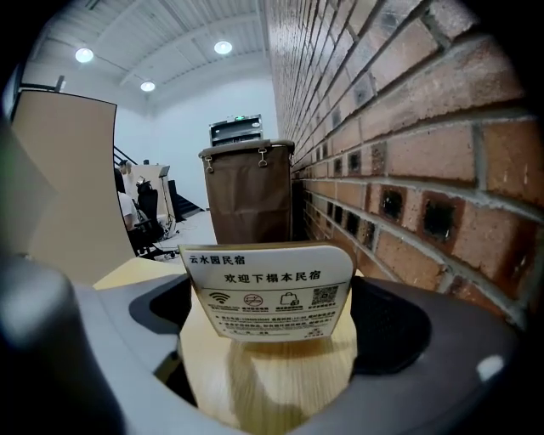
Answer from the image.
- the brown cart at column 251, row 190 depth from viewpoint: 1.6 ft
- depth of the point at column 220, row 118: 12.4 ft
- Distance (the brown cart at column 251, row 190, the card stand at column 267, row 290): 1.5 ft
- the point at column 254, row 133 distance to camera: 13.0 ft
